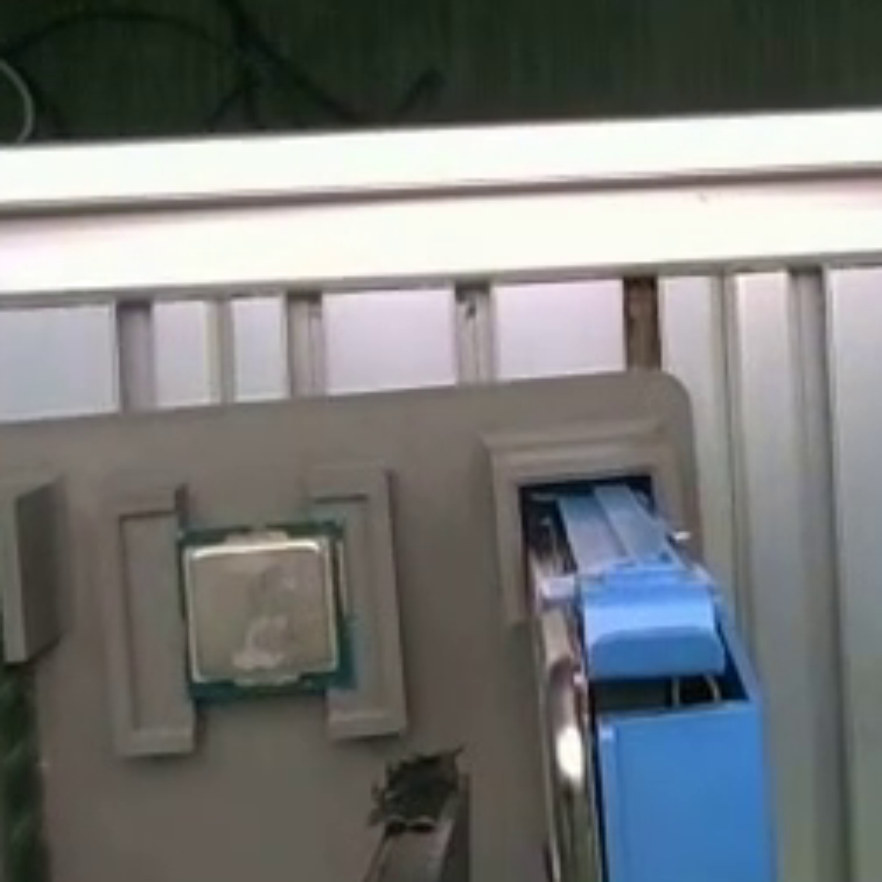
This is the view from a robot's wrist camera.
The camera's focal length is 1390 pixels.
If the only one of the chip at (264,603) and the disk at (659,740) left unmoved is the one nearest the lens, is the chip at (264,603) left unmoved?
no
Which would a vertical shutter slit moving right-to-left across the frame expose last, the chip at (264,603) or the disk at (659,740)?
the chip
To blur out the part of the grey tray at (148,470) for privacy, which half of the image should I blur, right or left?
left
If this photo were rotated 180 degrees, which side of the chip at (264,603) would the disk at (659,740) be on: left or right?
left
